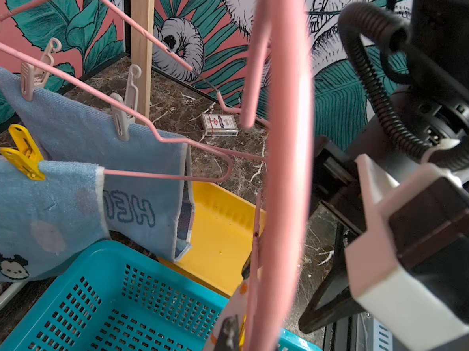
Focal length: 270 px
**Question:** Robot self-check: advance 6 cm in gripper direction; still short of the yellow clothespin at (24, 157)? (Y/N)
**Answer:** Y

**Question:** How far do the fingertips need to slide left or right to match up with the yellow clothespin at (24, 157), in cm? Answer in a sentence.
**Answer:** To line the gripper up with the yellow clothespin at (24, 157), it needs to move 17.9 cm left.

